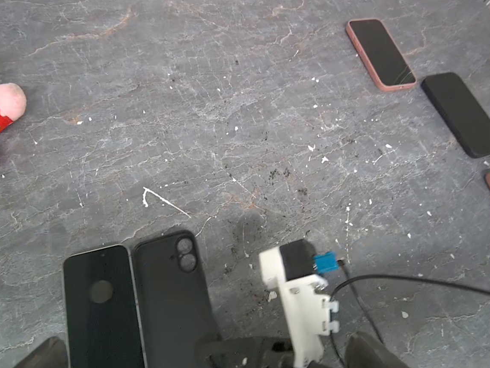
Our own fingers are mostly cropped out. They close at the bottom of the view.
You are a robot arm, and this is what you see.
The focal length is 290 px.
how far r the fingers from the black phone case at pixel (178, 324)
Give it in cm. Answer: 22.5cm
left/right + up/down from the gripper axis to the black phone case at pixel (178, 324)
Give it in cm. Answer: 3.0cm to the left, then 16.4cm down
